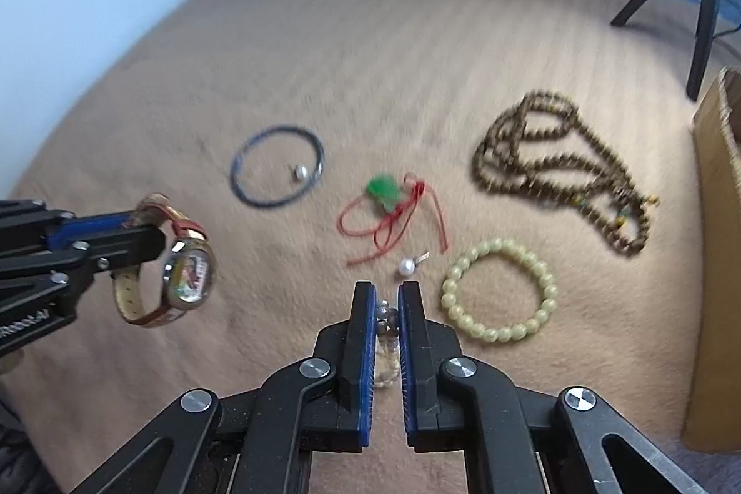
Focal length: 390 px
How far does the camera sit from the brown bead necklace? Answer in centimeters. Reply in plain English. I'd say 22.0 cm.
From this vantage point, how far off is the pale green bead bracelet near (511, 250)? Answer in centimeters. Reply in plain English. Around 20.7 cm.
